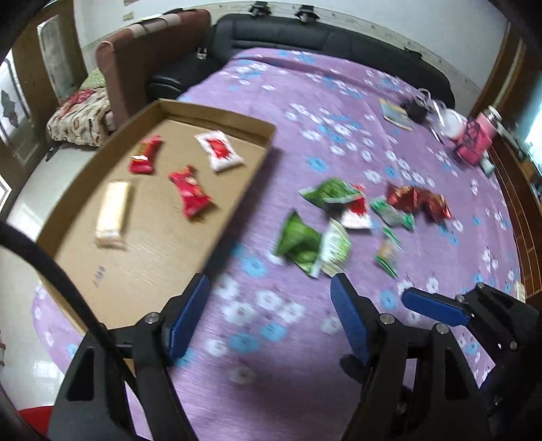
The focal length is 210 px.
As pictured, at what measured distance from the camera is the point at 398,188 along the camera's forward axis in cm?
23.2

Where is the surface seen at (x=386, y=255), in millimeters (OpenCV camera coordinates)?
(122, 33, 191)

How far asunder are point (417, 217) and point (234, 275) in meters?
0.25

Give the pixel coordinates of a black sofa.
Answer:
(305, 37)

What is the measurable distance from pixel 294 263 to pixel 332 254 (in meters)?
0.04

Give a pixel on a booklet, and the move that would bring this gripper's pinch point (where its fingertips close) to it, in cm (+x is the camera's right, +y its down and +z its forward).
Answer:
(395,114), offset (29.8, -29.3, 24.6)

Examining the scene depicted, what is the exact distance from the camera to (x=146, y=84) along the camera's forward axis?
916 mm

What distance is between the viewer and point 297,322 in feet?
0.55

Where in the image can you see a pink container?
(474,136)

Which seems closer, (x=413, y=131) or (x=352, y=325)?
(x=352, y=325)

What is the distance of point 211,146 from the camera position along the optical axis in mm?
238

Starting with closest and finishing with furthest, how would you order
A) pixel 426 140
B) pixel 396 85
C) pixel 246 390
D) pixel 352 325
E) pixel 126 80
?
pixel 352 325 → pixel 246 390 → pixel 426 140 → pixel 396 85 → pixel 126 80

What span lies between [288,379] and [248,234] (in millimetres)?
143

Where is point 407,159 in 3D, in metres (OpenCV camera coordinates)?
(0.245, -0.113, 0.297)

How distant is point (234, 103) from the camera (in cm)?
31.9

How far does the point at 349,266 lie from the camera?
19.9 centimetres

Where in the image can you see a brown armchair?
(136, 58)

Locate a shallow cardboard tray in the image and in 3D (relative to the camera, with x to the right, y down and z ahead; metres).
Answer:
(217, 234), at (-0.042, 0.009, 0.166)

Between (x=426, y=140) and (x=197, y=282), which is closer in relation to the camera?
(x=197, y=282)

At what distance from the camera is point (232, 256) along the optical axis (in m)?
0.19

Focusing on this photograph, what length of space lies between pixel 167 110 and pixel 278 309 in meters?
0.32

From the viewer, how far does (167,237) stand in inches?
7.43

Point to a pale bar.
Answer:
[113, 210]
